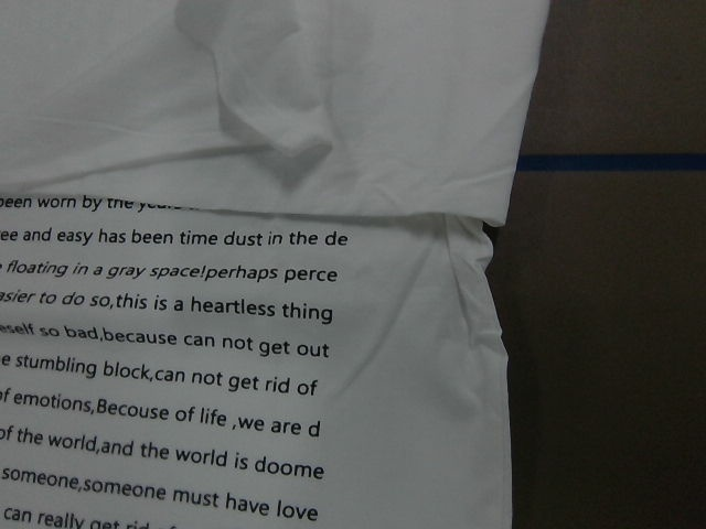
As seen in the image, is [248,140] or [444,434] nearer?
[444,434]

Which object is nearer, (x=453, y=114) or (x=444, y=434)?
(x=444, y=434)

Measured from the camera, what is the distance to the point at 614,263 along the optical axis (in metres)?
0.28

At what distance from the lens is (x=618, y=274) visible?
0.919 ft

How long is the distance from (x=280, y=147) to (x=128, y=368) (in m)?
0.16

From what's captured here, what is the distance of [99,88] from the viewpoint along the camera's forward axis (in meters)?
0.34

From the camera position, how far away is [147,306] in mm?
304

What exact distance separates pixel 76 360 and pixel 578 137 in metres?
0.33

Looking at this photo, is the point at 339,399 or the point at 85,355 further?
the point at 85,355

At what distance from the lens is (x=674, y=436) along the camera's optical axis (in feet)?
0.86

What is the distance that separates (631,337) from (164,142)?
299mm

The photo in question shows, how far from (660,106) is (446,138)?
0.12 metres

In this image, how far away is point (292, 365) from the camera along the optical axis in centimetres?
29.3

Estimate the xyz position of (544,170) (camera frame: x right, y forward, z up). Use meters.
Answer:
(0.110, 0.295, 0.054)

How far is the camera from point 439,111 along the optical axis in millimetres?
298

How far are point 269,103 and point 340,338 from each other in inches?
6.10

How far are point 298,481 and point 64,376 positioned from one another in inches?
6.17

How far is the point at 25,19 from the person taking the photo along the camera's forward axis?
1.179 ft

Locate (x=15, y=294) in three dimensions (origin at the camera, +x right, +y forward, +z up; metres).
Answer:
(-0.212, 0.319, -0.020)

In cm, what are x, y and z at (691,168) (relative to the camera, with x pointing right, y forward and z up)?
(18.8, 28.4, 5.3)

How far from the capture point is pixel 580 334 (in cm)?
27.8
